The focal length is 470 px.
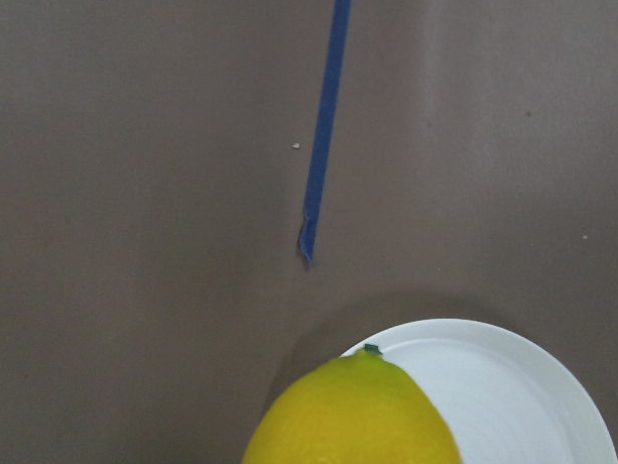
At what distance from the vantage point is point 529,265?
0.903 ft

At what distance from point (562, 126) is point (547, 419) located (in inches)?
6.71

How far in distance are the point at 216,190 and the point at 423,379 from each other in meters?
0.161

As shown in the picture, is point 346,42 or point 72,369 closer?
point 72,369

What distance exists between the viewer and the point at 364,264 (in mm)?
274

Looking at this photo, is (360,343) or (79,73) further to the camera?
(79,73)

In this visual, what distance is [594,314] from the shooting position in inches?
10.75

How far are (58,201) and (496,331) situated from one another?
0.854ft

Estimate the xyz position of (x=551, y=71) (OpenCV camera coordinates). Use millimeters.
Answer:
(148, -98, 287)

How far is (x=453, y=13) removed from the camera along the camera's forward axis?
0.948 ft

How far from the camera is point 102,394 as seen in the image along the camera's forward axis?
0.868ft

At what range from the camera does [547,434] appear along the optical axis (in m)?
0.259

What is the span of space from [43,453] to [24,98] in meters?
0.207

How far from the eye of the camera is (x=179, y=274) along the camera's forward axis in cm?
27.2

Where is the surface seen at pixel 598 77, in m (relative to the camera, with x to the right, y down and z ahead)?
(0.177, -0.095, 0.287)

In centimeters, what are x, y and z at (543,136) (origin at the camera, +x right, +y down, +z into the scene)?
(14.1, -5.7, 28.3)

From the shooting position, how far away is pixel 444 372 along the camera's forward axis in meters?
0.263

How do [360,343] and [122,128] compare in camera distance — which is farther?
[122,128]

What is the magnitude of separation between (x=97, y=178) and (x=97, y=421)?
0.458 feet

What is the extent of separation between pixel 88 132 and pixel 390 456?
0.246 metres

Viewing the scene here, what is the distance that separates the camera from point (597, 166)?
0.281 meters
